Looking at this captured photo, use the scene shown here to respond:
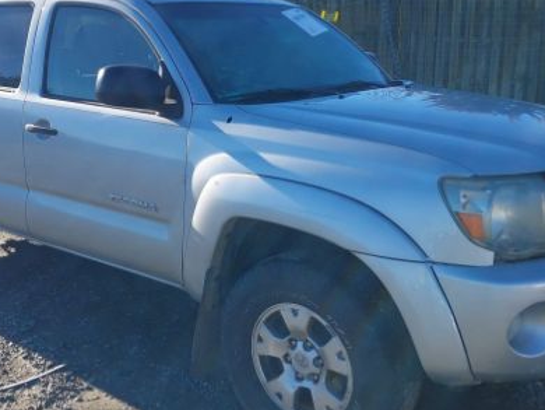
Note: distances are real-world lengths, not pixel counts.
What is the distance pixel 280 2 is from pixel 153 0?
0.97 meters

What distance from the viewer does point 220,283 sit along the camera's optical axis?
3695 mm

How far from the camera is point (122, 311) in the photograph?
5064mm

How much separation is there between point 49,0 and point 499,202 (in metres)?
2.80

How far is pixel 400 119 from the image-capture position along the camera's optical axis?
139 inches

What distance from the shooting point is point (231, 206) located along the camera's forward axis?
136 inches

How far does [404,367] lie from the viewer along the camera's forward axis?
10.6 ft

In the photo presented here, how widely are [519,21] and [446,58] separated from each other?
1151 mm

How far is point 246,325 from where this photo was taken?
353cm

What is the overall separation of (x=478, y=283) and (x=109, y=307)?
282 centimetres

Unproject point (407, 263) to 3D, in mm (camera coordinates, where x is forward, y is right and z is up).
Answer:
(3029, 487, -212)

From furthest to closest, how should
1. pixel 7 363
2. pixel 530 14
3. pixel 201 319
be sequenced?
1. pixel 530 14
2. pixel 7 363
3. pixel 201 319

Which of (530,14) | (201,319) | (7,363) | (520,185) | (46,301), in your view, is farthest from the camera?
(530,14)

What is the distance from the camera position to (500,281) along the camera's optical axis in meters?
2.95

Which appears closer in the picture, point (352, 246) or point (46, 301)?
point (352, 246)

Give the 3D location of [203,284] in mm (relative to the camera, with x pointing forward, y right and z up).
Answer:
(3741, -315, -362)

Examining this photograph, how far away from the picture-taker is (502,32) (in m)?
12.2

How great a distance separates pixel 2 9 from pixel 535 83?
30.5ft

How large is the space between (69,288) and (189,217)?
2.03m

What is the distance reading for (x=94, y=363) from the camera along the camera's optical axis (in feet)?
14.4

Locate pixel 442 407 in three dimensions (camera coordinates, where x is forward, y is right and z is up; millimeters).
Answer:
(3925, 791, -946)

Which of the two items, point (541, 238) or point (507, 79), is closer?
point (541, 238)

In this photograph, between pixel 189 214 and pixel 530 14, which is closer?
pixel 189 214
